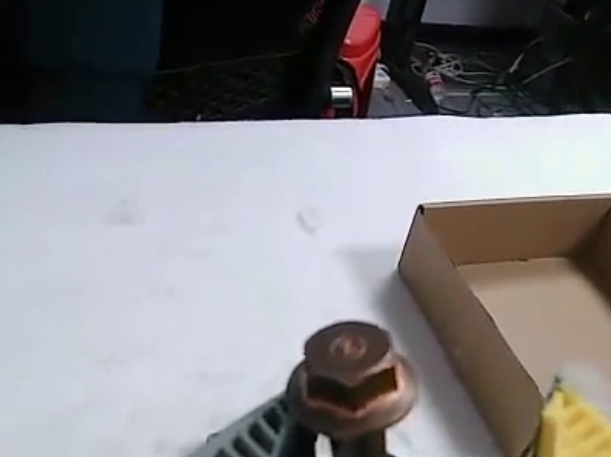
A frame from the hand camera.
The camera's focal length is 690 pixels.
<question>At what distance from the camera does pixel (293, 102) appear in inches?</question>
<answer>It's 31.3 inches away.</answer>
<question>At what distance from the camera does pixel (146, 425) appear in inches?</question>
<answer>It's 12.1 inches away.</answer>
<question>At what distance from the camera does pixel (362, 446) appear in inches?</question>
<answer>It's 4.5 inches away.</answer>
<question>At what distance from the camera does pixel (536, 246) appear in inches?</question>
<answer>It's 17.3 inches away.</answer>
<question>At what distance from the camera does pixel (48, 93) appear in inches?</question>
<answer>It's 21.9 inches away.</answer>
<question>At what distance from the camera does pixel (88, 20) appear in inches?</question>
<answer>It's 20.8 inches away.</answer>
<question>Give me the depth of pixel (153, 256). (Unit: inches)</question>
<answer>Approximately 15.4 inches.</answer>
